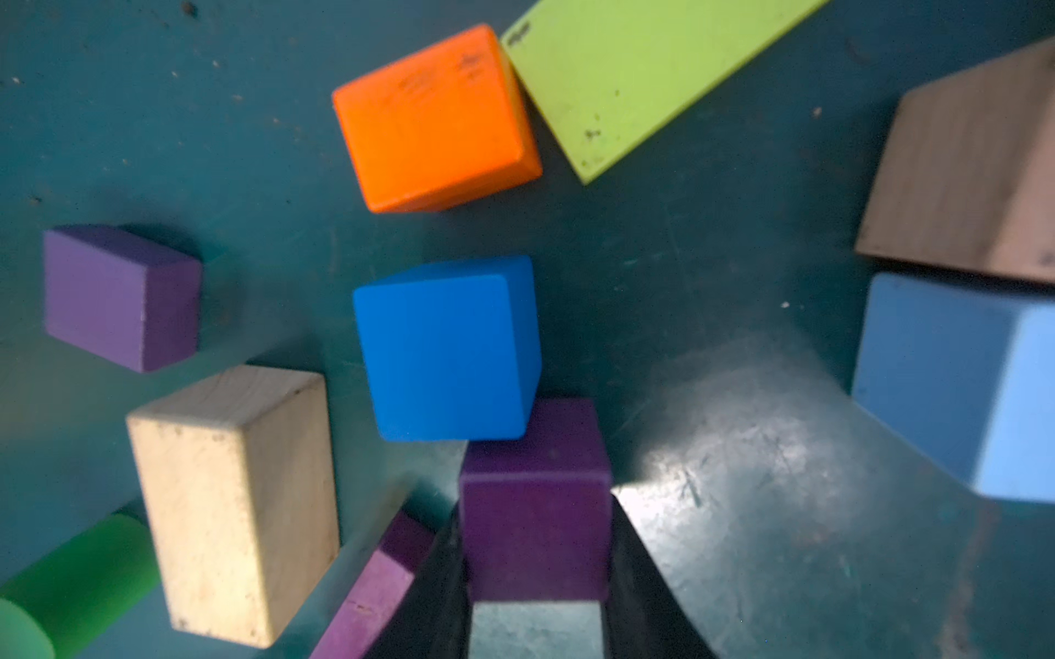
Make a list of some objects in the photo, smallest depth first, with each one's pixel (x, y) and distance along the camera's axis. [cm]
blue block: [451, 351]; 6.6 cm
lime green block: [604, 76]; 6.6 cm
natural wooden block: [234, 465]; 8.0 cm

